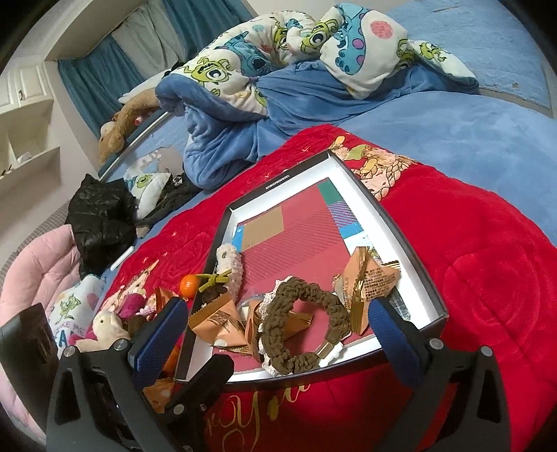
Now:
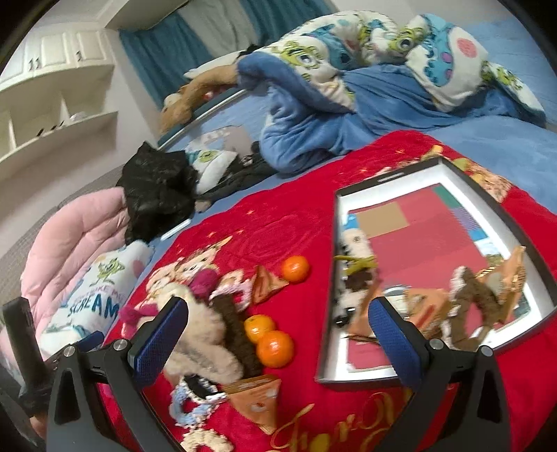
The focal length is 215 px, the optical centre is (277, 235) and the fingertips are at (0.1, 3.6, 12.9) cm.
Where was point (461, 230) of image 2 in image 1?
[333, 227]
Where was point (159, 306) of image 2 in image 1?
[94, 331]
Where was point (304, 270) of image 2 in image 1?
[195, 286]
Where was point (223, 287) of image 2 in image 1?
[144, 309]
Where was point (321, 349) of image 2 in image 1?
[184, 355]
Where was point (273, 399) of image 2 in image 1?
[168, 398]
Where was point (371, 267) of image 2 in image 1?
[226, 281]
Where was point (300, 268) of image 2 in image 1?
[192, 285]
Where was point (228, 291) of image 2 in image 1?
[147, 311]
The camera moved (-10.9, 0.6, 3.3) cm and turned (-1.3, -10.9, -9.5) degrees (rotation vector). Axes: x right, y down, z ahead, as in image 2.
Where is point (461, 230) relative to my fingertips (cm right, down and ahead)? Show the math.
Match in image 1: (333, 227)
Lens distortion: too large to triangulate
Estimated depth ~ 18.2 cm
Right of the camera ~ 21.5 cm
Down from the camera ~ -0.7 cm
From the fingertips = (right, down, depth) - fingertips = (21.5, -0.7, 18.2) - (0.1, 3.6, 12.9) = (21.4, -4.3, 5.3) cm
Between the fingers? no
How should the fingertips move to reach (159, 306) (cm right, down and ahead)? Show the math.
Match in image 1: (94, 331)
Lens distortion: too large to triangulate
Estimated depth ~ 24.7 cm
Right of the camera ~ -15.9 cm
Down from the camera ~ 9.5 cm
From the fingertips = (right, down, depth) - fingertips = (-15.9, 9.5, 24.7) - (0.1, 3.6, 12.9) = (-16.0, 5.9, 11.8) cm
Between the fingers? no
